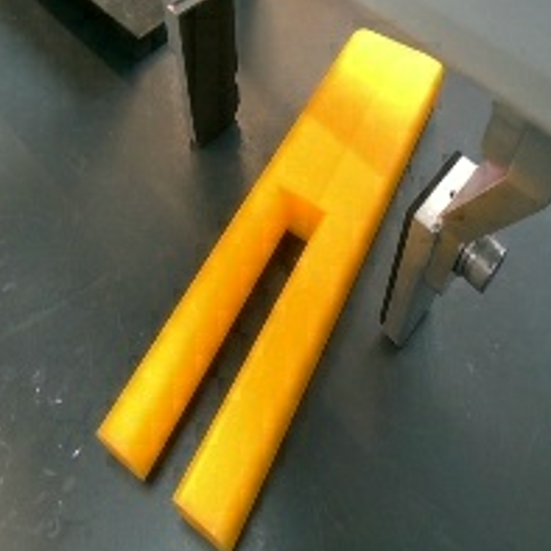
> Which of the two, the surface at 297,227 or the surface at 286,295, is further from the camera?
surface at 297,227
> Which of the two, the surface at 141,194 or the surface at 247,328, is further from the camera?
surface at 141,194
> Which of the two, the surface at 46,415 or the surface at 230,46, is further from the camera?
surface at 230,46
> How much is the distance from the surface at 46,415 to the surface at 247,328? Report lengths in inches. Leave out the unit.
2.3
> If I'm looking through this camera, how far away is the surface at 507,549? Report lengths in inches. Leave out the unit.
4.2
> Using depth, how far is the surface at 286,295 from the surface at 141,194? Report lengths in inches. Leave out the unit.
2.7
